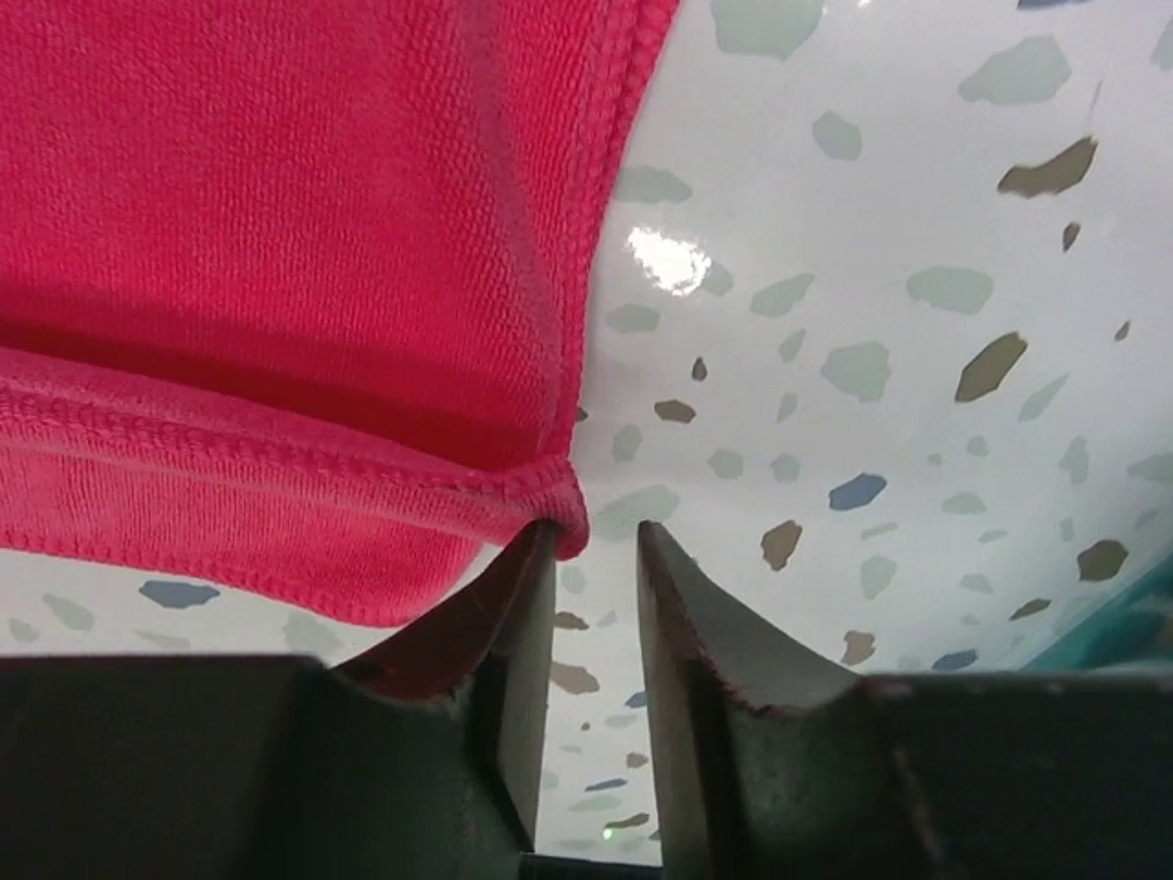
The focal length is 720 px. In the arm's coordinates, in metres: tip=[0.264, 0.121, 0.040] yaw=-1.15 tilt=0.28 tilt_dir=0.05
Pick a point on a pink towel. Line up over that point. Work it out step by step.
Pink towel: pixel (299, 228)
Spot straight below the gripper: (589, 504)
Offset right in the picture ~ -0.052 m
Offset up in the picture ~ 0.057 m
Picture right, in the arm's axes = (cos(yaw), sin(yaw)) = (cos(-1.15), sin(-1.15)) = (0.408, -0.913)
Picture up, in the arm's axes = (-sin(yaw), cos(yaw)) = (0.913, 0.408)
Move = offset right * picture right + offset up * picture up = -0.052 * (0.408, -0.913) + 0.057 * (0.913, 0.408) = (0.031, 0.071) m
Goal = tip + move = (0.264, 0.121) + (0.031, 0.071) = (0.295, 0.192) m
Distance to move = sqrt(0.031**2 + 0.071**2) = 0.077 m
Already lined up (within 0.02 m)? 0.077 >= 0.02, so no
